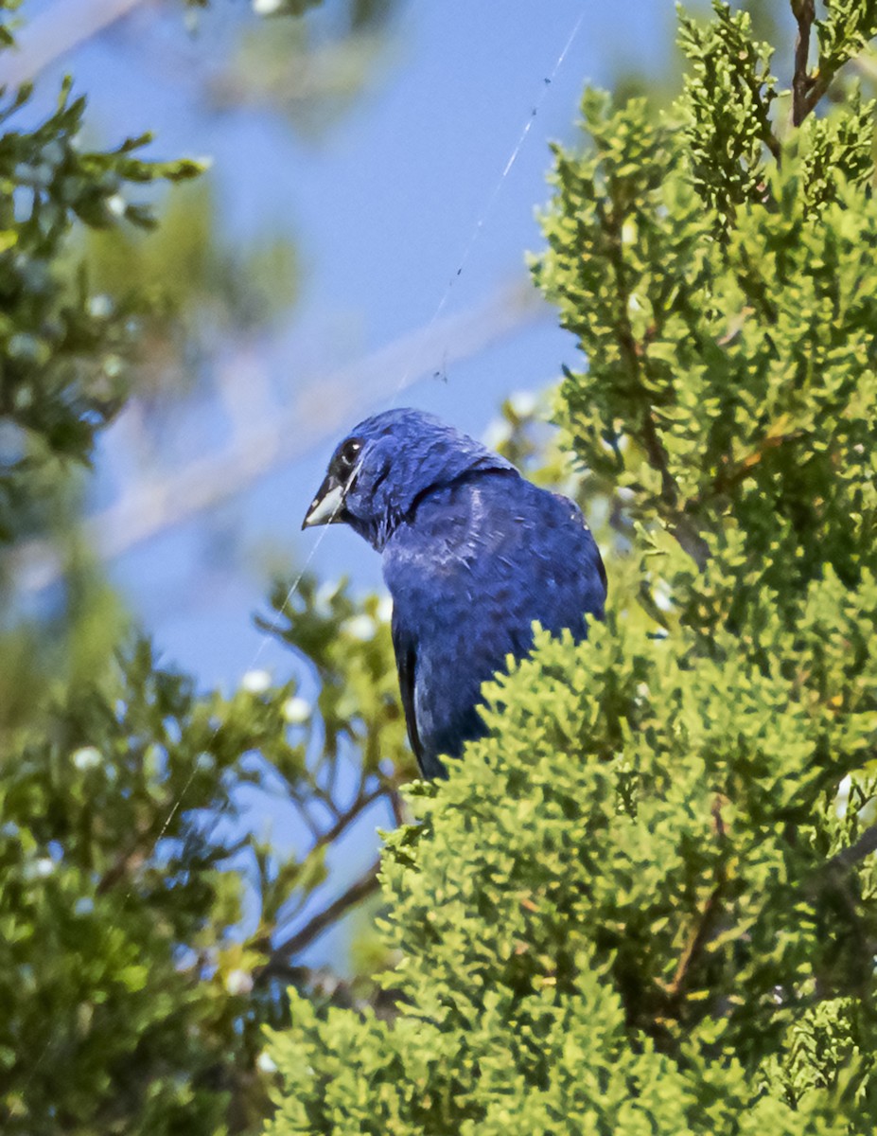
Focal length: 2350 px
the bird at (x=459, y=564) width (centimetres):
5
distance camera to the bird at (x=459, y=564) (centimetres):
54
